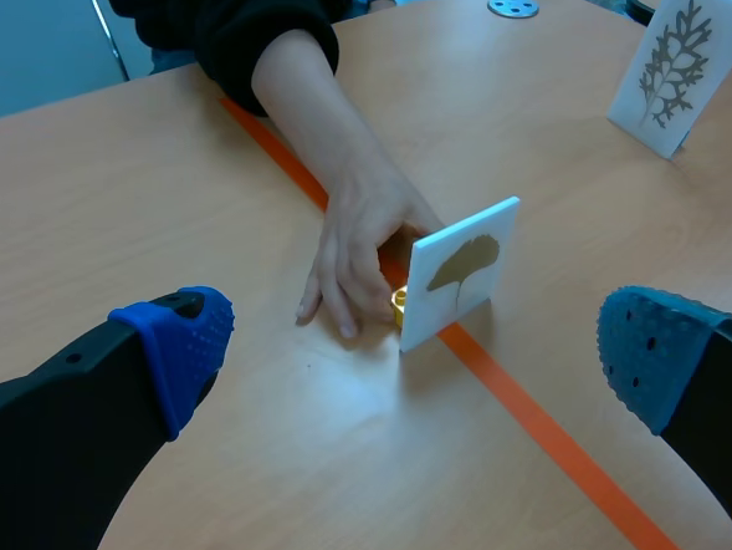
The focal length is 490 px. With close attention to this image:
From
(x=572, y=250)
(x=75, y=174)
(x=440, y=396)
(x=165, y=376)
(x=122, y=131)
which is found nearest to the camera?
(x=165, y=376)

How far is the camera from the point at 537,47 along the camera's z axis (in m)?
0.661

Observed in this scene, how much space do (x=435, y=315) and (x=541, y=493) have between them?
0.427 feet

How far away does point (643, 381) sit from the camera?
0.095 meters

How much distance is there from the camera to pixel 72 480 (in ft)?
0.237

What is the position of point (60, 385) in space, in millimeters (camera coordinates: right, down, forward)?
(-44, 16, 70)

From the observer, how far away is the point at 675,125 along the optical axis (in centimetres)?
48.5

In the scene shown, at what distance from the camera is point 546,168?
49.1cm

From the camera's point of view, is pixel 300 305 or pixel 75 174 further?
pixel 75 174

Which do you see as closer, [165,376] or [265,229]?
[165,376]

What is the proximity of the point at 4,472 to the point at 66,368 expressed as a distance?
0.054 ft

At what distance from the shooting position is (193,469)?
0.973 feet

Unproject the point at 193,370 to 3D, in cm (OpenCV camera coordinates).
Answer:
(-3.5, 1.9, 9.8)

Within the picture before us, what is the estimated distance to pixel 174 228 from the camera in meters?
0.430

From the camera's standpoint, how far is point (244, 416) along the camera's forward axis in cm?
31.9

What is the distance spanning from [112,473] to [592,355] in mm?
340

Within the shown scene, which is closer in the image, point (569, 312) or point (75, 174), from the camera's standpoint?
point (569, 312)

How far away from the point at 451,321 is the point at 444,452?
3.93 inches

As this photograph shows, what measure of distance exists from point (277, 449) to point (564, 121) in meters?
0.466

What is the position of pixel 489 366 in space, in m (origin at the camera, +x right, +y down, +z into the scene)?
(0.087, 0.065, 0.343)

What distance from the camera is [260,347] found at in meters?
0.353

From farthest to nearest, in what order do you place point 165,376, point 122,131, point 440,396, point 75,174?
point 122,131
point 75,174
point 440,396
point 165,376

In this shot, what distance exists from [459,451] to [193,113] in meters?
0.449
